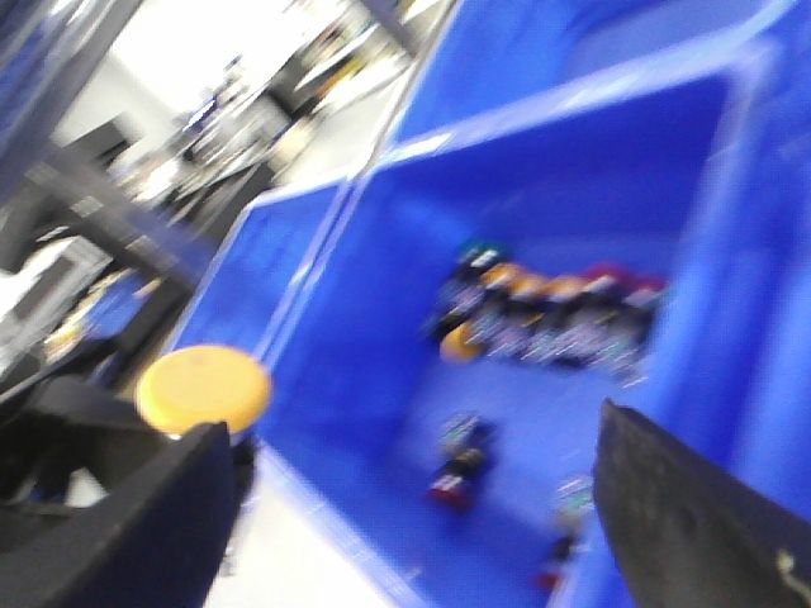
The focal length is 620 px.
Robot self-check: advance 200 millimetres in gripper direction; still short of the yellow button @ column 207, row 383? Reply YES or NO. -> NO.
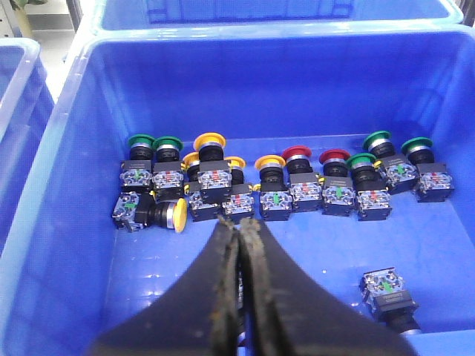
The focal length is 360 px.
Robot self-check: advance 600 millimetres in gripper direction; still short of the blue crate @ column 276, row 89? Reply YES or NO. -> NO.
